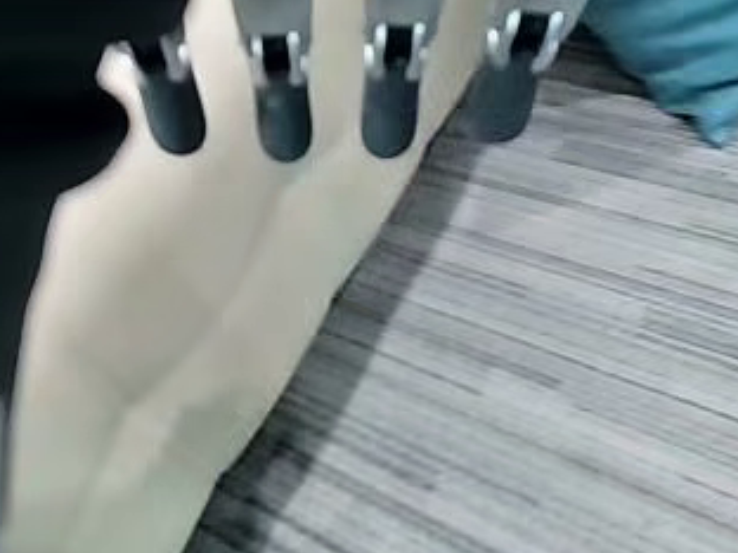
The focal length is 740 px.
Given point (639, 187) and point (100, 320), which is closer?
point (100, 320)

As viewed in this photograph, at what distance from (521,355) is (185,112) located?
599mm

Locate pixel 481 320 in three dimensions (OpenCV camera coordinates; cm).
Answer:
(11.3, 4.4, 75.6)

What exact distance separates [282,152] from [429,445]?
56.3cm

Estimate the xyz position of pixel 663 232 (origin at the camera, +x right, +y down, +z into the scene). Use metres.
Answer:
(0.281, -0.042, 0.724)

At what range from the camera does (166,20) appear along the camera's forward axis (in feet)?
0.211

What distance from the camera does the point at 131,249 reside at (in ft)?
1.583

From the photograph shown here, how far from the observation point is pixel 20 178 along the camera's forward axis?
0.058 meters

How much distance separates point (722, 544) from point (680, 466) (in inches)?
2.52

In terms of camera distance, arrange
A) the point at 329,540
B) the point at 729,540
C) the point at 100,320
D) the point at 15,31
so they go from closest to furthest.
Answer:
the point at 15,31
the point at 100,320
the point at 729,540
the point at 329,540

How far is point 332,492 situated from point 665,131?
497mm

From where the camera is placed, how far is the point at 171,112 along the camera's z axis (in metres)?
0.159

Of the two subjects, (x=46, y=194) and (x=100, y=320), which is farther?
(x=100, y=320)

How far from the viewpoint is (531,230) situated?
78.3cm

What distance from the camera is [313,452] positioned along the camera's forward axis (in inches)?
29.57

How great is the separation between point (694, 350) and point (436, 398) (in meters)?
0.234

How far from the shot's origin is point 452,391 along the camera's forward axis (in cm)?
72.9

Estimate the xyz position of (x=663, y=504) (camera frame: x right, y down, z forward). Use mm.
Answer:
(237, 184, 617)

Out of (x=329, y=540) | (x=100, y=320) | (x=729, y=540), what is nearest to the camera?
(x=100, y=320)

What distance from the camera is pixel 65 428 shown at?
50.0 centimetres

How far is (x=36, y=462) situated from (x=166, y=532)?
0.147 m

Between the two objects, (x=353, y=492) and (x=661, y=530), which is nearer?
(x=661, y=530)

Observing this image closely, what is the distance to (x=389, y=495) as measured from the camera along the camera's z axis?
27.64 inches
